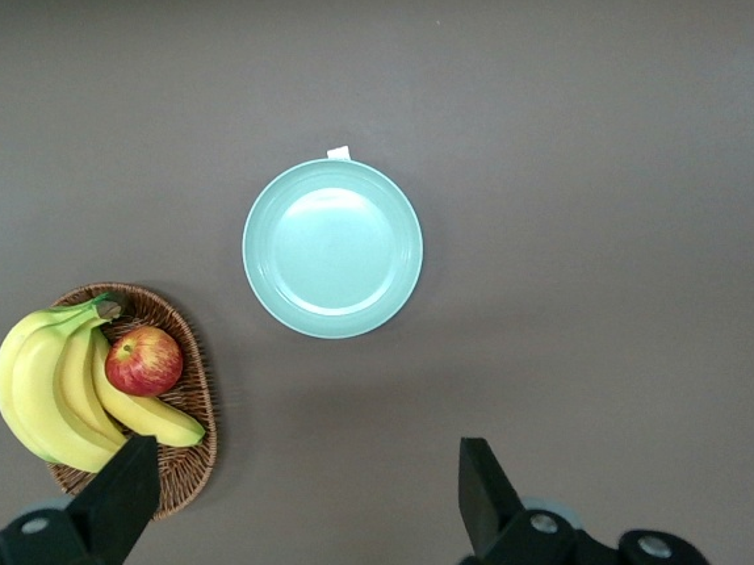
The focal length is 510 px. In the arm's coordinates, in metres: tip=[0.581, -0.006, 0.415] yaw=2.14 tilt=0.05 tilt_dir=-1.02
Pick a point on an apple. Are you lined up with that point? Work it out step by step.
Apple: pixel (145, 361)
Where the gripper would land: (353, 278)
Offset right in the image ≈ -0.217 m
Offset up in the image ≈ -0.076 m
Image right, in the arm's axes = (cos(yaw), sin(yaw)) = (cos(2.14), sin(2.14)) = (-0.539, 0.842)
Image up, in the arm's axes = (-sin(yaw), cos(yaw)) = (-0.842, -0.539)
Move = offset right × image right + offset up × image up = -0.217 × (-0.539, 0.842) + (-0.076) × (-0.842, -0.539) = (0.181, -0.142) m
Goal = tip + move = (0.581, -0.006) + (0.181, -0.142) = (0.762, -0.148) m
Length of the move = √(0.181² + (-0.142)²) = 0.230 m
Lined up (within 0.02 m)? 0.230 ≥ 0.02, so no
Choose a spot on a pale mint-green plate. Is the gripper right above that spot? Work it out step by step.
Pale mint-green plate: pixel (331, 237)
Where the gripper would land: (353, 278)
Offset right in the image ≈ -0.024 m
Offset up in the image ≈ 0.048 m
Image right, in the arm's axes = (cos(yaw), sin(yaw)) = (cos(2.14), sin(2.14)) = (-0.539, 0.842)
Image up, in the arm's axes = (-sin(yaw), cos(yaw)) = (-0.842, -0.539)
Move = offset right × image right + offset up × image up = -0.024 × (-0.539, 0.842) + 0.048 × (-0.842, -0.539) = (-0.027, -0.046) m
Goal = tip + move = (0.581, -0.006) + (-0.027, -0.046) = (0.554, -0.052) m
Length of the move = √((-0.027)² + (-0.046)²) = 0.053 m
Lined up (within 0.02 m)? 0.053 ≥ 0.02, so no
